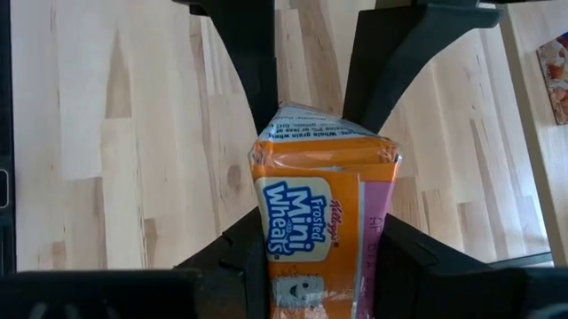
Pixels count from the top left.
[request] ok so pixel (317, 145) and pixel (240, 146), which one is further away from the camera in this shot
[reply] pixel (240, 146)
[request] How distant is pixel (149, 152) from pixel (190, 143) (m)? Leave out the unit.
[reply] 0.05
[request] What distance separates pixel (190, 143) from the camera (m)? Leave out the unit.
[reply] 0.36
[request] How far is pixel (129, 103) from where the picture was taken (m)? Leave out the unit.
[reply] 0.36
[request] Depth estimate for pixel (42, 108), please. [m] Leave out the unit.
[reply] 0.34
